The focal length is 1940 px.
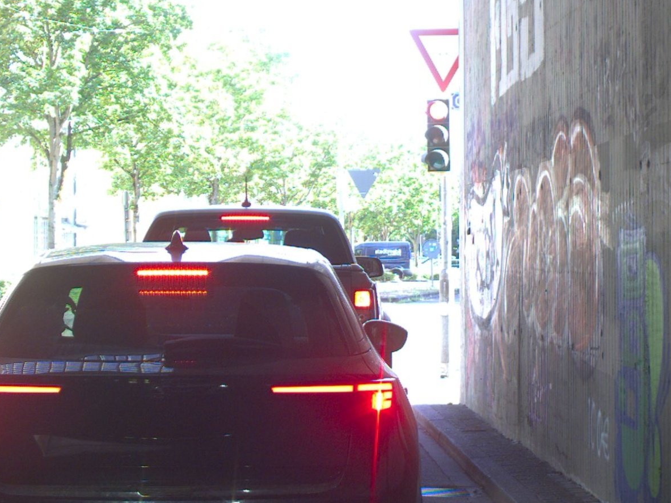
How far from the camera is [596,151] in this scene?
37.3 feet

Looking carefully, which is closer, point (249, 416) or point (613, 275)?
point (249, 416)

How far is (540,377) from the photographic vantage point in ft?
45.0

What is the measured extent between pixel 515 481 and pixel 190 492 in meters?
6.05

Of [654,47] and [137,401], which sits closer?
[137,401]

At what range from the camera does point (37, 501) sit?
6.43 m

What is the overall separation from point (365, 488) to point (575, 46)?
616cm

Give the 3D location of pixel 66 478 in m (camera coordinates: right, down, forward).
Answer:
(-0.89, 0.74, 6.38)

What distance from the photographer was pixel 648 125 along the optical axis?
9748mm

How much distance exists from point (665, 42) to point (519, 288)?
563 centimetres

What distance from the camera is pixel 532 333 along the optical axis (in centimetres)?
1414

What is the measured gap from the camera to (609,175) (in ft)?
35.9

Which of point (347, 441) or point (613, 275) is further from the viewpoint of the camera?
point (613, 275)

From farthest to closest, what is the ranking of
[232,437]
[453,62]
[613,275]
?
[453,62] → [613,275] → [232,437]

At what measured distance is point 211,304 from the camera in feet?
21.6

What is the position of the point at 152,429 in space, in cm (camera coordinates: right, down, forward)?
(-60, 58, 639)

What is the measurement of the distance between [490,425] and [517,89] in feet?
9.24

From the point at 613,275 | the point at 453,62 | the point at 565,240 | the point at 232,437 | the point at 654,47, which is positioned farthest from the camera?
the point at 453,62

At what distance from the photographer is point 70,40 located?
58.8 meters

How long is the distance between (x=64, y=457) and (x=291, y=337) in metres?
0.87

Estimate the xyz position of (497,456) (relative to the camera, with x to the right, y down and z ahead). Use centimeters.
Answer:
(114, 143, 1361)

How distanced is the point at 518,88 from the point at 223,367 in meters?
8.70

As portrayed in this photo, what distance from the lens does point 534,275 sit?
14.2 meters
